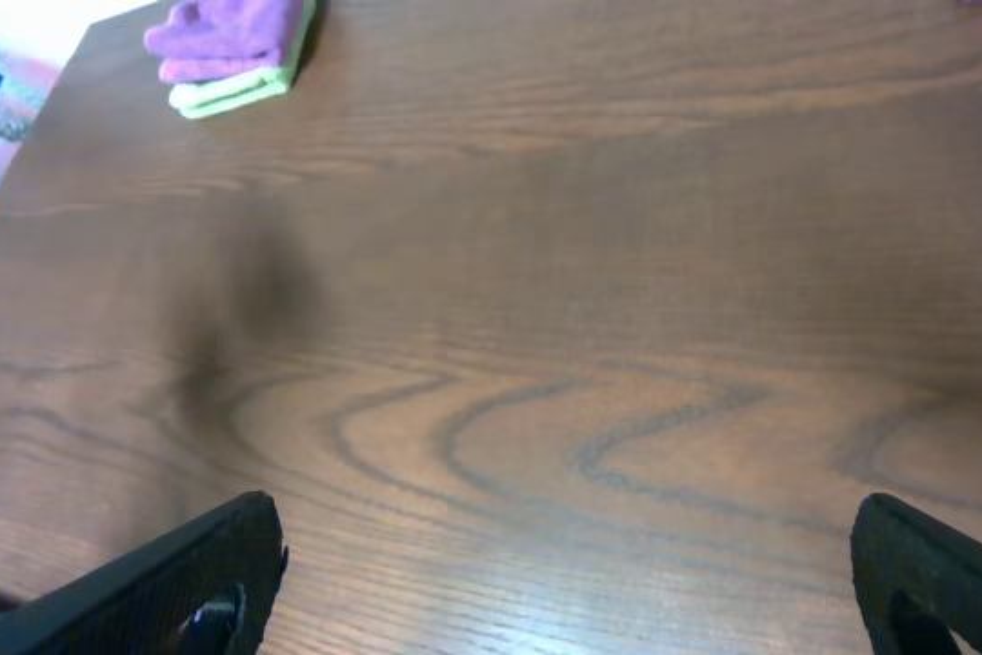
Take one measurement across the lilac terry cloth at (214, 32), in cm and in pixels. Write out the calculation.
True size ~ 14.7 cm
Opposite edges: (146, 32), (295, 32)
Size in pixels = 295 - 146 = 149 px
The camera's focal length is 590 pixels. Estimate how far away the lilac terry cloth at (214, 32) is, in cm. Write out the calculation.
Distance from the camera = focal length * true size / size in pixels = 590 * 14.7 / 149 = 58.2 cm
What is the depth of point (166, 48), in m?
0.576
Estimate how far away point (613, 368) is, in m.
0.349
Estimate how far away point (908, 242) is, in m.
0.312
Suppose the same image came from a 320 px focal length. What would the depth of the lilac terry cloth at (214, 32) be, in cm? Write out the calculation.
Distance from the camera = focal length * true size / size in pixels = 320 * 14.7 / 149 = 31.6 cm
